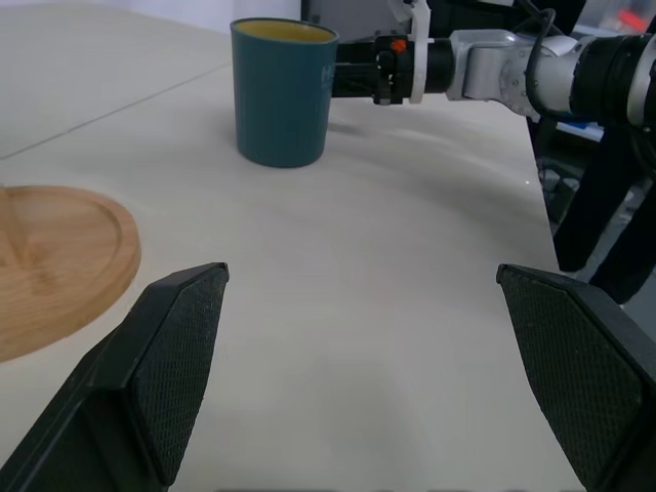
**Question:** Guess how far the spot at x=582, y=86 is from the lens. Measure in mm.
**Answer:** ~295 mm

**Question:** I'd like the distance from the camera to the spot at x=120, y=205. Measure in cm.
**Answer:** ~23.8 cm

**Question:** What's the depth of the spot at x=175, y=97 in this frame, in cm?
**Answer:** ~40.7 cm

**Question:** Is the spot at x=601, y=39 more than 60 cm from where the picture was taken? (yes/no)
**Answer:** no

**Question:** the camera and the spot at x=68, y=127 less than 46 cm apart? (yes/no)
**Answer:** yes

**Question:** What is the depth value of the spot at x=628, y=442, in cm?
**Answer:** ~6.0 cm

